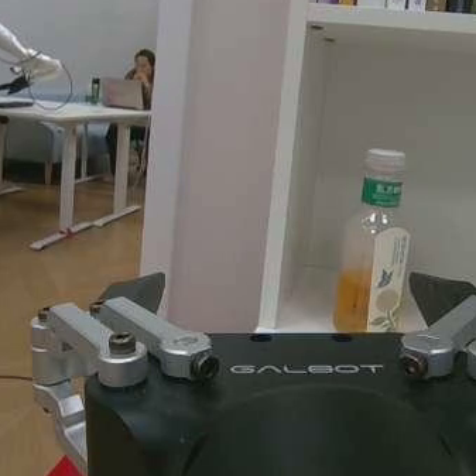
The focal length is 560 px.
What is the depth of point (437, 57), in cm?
75.6
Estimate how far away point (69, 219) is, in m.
3.276
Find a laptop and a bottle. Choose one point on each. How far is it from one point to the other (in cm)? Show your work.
Laptop: pixel (122, 93), depth ≈ 437.9 cm
Bottle: pixel (376, 242), depth ≈ 56.6 cm
Difference in the image plane ≈ 134.3 cm
Depth difference = 437.9 - 56.6 = 381.3 cm
Total distance = sqrt(difference in the image plane^2 + depth difference^2) = sqrt(134.3^2 + 381.3^2) = 404.3 cm
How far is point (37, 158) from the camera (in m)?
4.354
